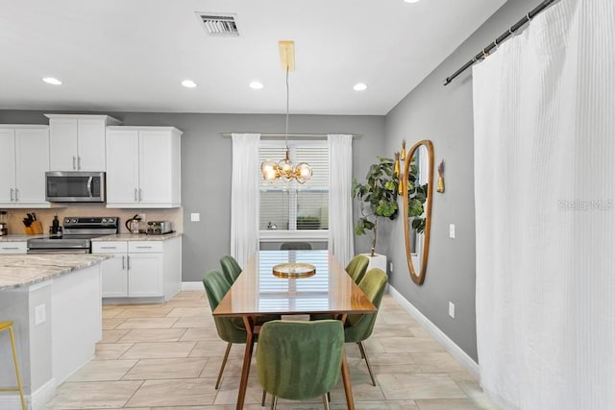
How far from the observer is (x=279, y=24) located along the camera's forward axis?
8.25ft

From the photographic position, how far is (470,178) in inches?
105

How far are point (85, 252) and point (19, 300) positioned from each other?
7.48 ft

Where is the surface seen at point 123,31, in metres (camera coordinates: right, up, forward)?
(-1.44, 1.37, 2.62)

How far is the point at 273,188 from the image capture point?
512cm

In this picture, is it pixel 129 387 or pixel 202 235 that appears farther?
pixel 202 235

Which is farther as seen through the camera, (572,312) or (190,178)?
(190,178)

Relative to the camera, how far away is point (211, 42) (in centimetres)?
281

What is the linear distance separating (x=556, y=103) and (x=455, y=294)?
1830 millimetres

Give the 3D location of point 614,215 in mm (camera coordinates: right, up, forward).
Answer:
(1249, -43, 1357)

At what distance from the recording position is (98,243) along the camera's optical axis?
13.9ft

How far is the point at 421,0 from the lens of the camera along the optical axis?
2.22m

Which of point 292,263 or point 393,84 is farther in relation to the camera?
point 393,84

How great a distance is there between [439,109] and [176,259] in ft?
13.0

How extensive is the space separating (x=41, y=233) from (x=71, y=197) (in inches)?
32.0

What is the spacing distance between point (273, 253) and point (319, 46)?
2155mm

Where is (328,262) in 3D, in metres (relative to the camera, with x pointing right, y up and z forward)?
(0.20, -0.56, 3.25)

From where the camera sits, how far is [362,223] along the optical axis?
4.74 metres

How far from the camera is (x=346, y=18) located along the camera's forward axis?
2438 mm

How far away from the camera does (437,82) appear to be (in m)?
3.29

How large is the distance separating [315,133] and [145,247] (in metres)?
2.87

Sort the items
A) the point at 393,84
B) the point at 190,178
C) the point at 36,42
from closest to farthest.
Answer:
1. the point at 36,42
2. the point at 393,84
3. the point at 190,178

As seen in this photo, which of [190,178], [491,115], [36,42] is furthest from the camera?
[190,178]
